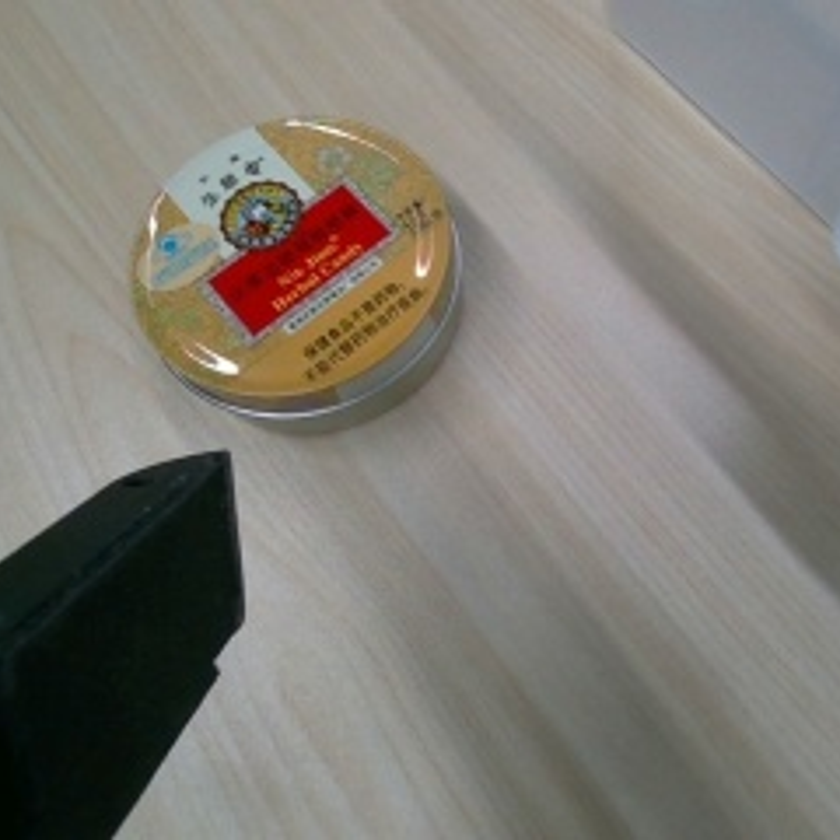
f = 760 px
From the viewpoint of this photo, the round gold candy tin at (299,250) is 16 cm away.
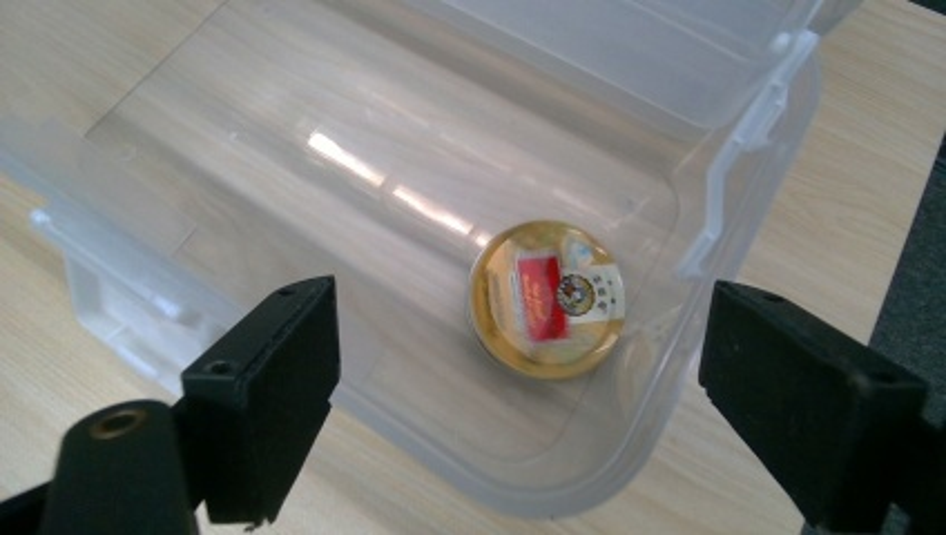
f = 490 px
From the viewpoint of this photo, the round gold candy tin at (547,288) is 22 cm away.
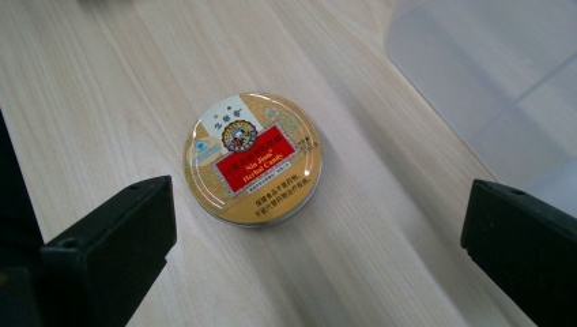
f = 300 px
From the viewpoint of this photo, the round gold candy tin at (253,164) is 15 cm away.
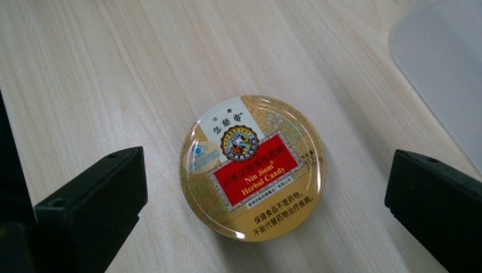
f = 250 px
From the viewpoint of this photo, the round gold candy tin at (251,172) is 12 cm away.
